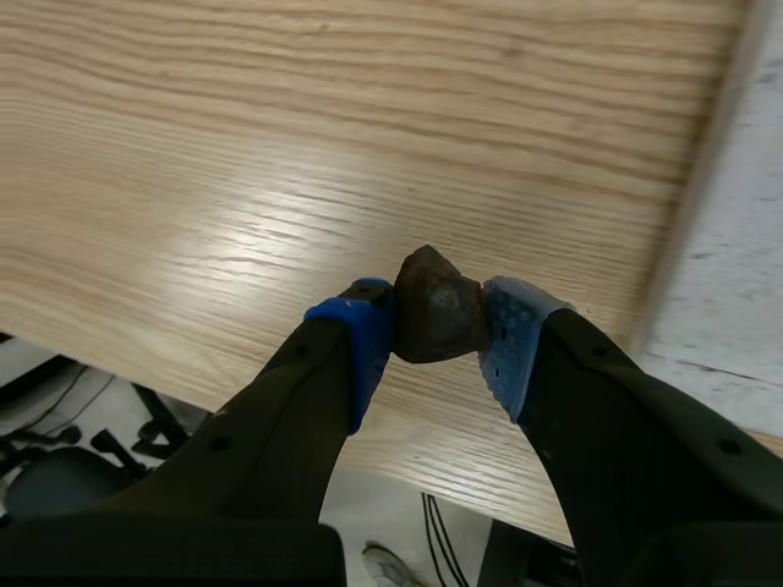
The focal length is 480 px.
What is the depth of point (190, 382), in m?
0.200
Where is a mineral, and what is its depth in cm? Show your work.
Pixel: (431, 306)
Opposite edges: (441, 254), (441, 361)
Size in the image = 361 - 254 = 107 px
Physical size: about 2.9 cm
Distance = focal length * physical size / size in the image = 480 * 2.9 / 107 = 13.0 cm
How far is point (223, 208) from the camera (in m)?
0.151
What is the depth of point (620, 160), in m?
0.104
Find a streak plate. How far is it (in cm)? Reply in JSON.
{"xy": [733, 234], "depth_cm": 8.8}
